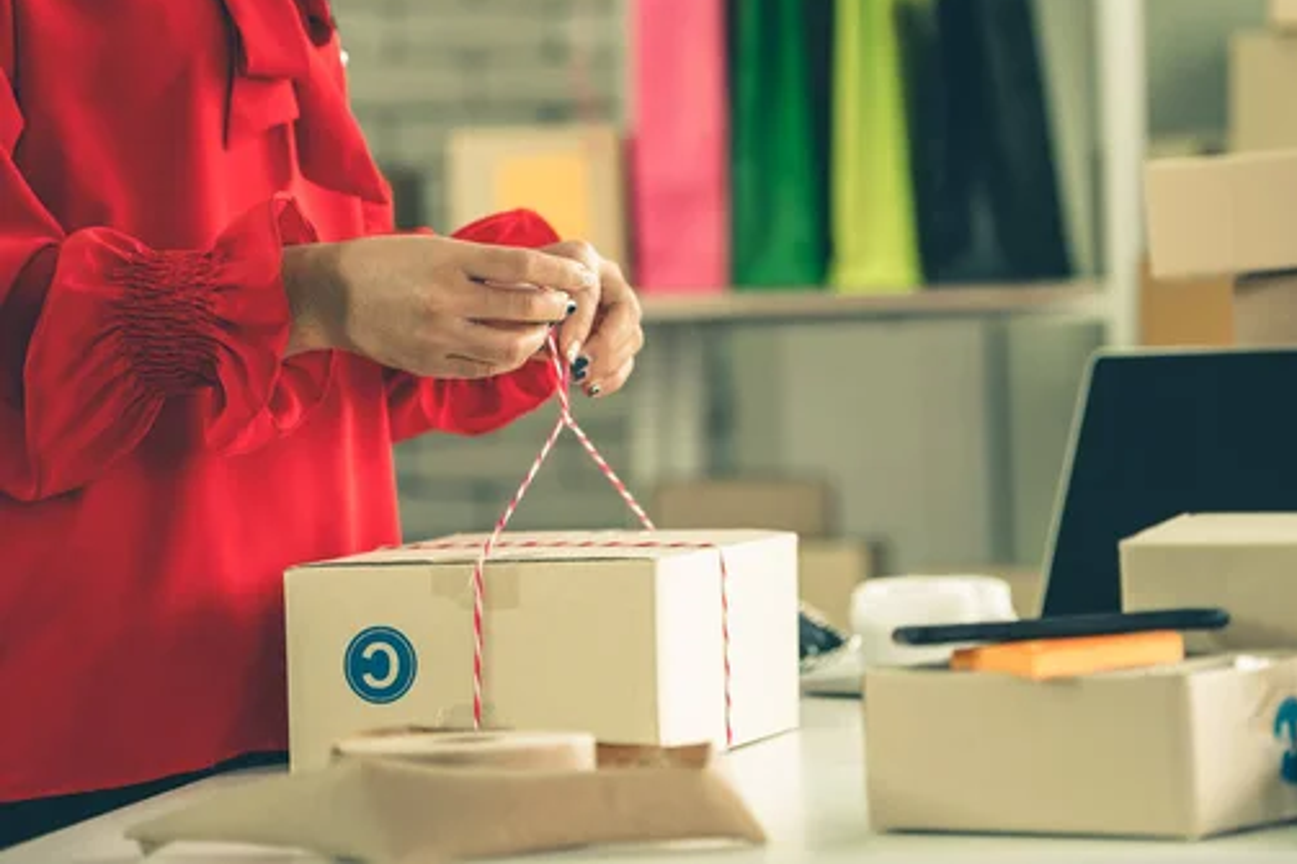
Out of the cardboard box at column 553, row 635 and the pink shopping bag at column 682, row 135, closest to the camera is the cardboard box.
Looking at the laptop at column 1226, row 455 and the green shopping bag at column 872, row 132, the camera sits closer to the laptop.
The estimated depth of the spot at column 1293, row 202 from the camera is 2.16 metres.
